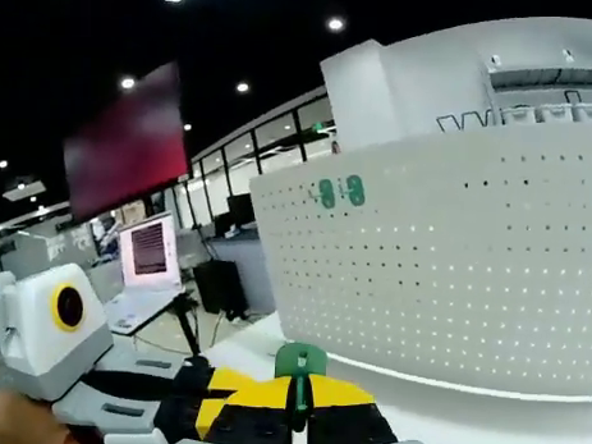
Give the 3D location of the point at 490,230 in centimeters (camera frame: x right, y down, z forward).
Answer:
(22.7, 0.4, 25.8)

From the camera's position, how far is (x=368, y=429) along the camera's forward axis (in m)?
0.06

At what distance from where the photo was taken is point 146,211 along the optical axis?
0.84 m

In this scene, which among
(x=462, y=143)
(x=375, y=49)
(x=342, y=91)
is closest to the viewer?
(x=462, y=143)

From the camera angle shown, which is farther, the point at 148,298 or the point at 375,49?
the point at 375,49

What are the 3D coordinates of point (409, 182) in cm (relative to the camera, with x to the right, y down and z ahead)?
(14.3, -5.3, 32.0)

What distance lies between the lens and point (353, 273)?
411 millimetres

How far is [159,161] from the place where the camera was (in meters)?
0.63

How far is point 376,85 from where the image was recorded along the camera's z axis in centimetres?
237.3

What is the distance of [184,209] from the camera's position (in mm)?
5581

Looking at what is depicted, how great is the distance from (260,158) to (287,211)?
4463 mm

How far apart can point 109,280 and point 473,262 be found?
4140mm

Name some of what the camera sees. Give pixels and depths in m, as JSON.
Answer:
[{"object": "monitor", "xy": [148, 248], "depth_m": 0.801}, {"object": "white perforated mounting board", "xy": [475, 280], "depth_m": 0.280}, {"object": "red screen", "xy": [116, 146], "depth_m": 0.655}]

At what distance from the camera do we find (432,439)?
0.757ft

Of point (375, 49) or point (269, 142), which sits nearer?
point (375, 49)

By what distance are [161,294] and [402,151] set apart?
0.76 meters

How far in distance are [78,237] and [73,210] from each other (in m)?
4.91

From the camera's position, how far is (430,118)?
232.7 cm
